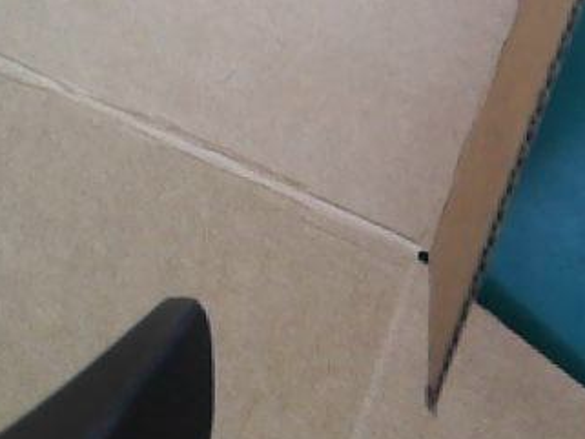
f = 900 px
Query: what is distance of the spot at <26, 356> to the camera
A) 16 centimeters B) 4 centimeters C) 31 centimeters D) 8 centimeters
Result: C)
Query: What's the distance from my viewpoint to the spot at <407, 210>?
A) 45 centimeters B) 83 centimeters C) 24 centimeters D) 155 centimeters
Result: C)
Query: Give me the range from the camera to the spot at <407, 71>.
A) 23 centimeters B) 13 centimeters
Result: A)
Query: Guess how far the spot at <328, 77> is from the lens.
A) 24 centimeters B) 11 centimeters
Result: A)
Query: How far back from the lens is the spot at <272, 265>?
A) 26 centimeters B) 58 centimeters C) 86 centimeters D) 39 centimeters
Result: A)
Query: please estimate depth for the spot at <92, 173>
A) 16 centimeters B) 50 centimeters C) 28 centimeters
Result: C)
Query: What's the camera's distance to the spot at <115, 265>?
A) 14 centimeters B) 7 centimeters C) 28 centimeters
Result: C)
